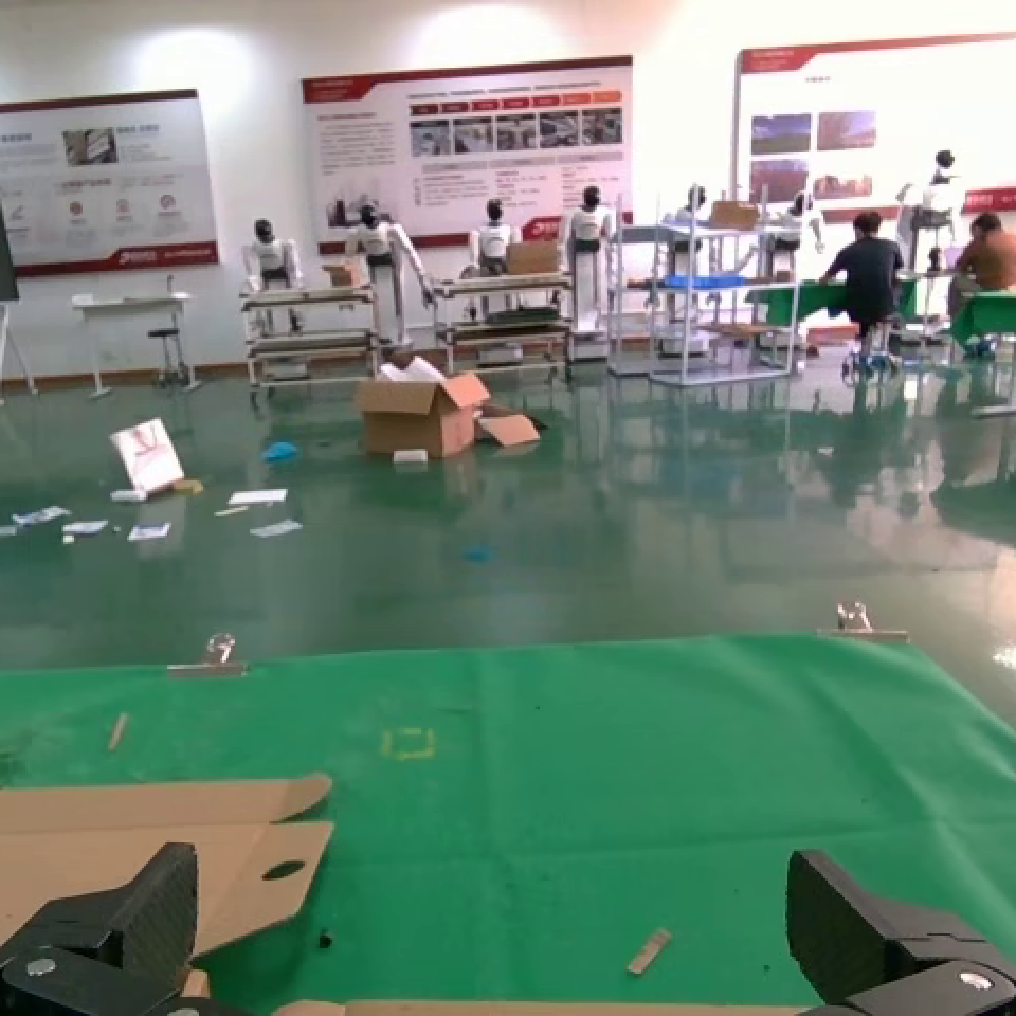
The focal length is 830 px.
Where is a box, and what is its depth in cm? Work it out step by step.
Position in the image: (407, 413)
Edges: (363, 421), (473, 415)
Size in pixels = sqrt((473 - 363)**2 + (421 - 415)**2) = 110 px
Physical size ~ 57.3 cm
Distance = focal length * physical size / size in pixels = 830 * 57.3 / 110 = 432.4 cm
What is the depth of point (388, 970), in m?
0.43
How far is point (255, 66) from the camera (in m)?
6.29
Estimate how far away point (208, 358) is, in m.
6.93
